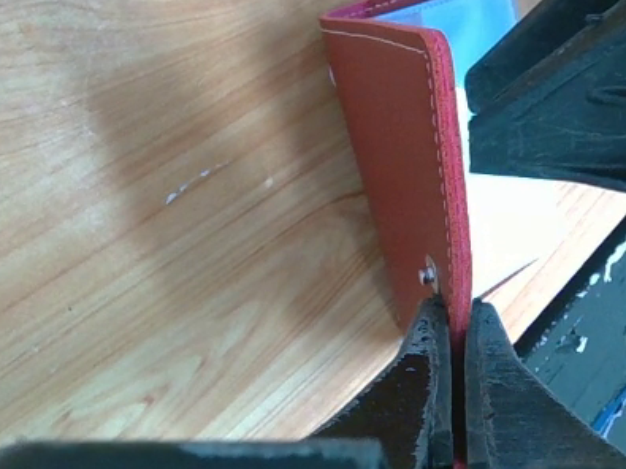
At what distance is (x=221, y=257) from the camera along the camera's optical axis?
18.1 cm

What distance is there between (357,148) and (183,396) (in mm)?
77

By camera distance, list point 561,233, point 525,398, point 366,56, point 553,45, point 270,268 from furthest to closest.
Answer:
1. point 561,233
2. point 270,268
3. point 553,45
4. point 366,56
5. point 525,398

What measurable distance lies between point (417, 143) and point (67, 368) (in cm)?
9.4

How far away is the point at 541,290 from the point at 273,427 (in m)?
0.116

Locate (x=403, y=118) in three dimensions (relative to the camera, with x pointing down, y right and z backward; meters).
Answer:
(-0.022, 0.017, -0.131)

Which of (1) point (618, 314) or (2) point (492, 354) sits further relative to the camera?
(1) point (618, 314)

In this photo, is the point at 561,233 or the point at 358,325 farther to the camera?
the point at 561,233

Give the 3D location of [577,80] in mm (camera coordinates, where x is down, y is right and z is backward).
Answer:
(-34, 57, -141)

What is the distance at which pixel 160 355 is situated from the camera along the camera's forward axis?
6.95 inches

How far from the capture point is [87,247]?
16.4 cm

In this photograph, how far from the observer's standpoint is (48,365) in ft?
0.536

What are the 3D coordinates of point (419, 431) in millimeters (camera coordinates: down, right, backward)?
(23, 12, -79)

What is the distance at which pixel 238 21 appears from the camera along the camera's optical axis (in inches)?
6.90

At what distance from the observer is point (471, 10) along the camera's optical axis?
0.204 metres

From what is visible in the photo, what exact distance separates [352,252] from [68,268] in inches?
2.94

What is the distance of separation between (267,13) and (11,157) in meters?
0.068

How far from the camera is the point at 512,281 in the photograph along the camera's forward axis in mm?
242

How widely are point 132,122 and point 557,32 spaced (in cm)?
10.5

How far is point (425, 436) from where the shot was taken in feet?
0.253

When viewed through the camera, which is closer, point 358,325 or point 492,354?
point 492,354

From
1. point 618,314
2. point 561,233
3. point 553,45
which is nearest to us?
point 553,45

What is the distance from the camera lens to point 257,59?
17.9 cm
